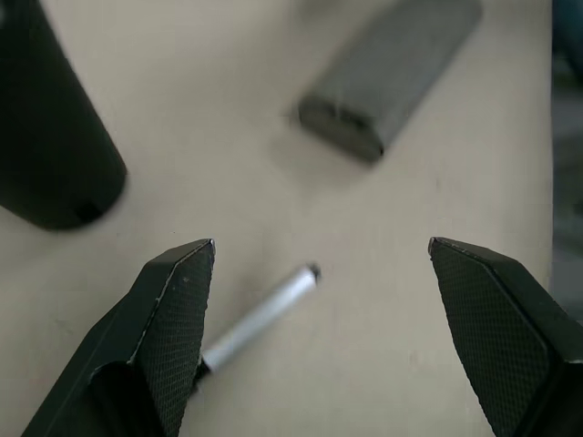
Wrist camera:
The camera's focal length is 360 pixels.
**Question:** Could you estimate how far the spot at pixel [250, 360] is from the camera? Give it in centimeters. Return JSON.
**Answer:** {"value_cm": 16.6}

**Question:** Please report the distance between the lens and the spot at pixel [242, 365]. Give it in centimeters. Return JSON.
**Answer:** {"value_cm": 16.5}

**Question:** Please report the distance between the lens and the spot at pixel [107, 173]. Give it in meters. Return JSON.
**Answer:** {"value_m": 0.195}

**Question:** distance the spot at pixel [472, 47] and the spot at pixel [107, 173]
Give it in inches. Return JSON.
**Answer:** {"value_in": 11.1}

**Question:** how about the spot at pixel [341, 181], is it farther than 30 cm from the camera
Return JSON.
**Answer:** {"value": false}

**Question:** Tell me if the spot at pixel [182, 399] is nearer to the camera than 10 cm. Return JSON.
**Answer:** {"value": true}

